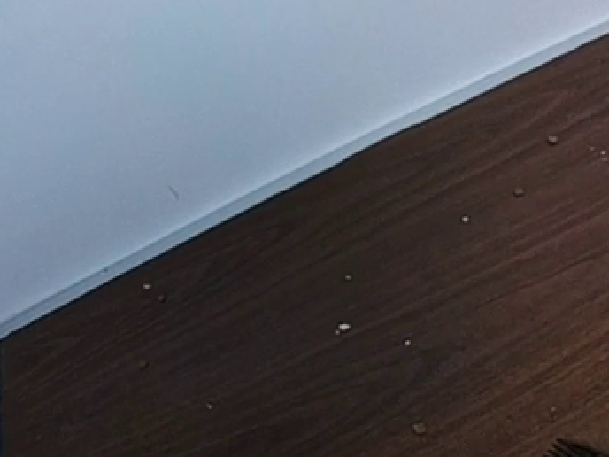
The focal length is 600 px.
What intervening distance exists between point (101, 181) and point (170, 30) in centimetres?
16.7

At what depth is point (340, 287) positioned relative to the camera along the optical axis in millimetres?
500

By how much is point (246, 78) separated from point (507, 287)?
0.969 ft

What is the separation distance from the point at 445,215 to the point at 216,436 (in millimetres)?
268

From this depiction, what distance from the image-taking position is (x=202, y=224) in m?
0.609

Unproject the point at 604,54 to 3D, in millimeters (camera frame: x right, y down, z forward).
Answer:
(320, -186, 563)

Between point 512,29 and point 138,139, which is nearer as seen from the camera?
point 138,139

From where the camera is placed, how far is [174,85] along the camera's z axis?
0.520m

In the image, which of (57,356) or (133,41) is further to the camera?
(57,356)

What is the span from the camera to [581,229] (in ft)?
1.476

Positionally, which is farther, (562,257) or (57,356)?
(57,356)

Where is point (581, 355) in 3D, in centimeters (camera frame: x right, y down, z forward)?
(19.6, 9.2, 38.8)

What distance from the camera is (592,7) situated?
589mm

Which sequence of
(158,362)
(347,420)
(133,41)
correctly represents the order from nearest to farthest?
(347,420), (133,41), (158,362)

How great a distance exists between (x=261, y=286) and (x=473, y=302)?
189 millimetres

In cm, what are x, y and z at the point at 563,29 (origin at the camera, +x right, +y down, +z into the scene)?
(28.9, -22.3, 59.9)

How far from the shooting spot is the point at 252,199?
60.5 centimetres

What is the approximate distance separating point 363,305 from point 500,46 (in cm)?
32.1

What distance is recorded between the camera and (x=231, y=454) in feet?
1.436

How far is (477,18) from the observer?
561mm

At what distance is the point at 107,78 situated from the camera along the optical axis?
0.496 meters

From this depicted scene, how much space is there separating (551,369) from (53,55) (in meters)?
0.468

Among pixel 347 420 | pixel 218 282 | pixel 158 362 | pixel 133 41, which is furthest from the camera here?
pixel 218 282
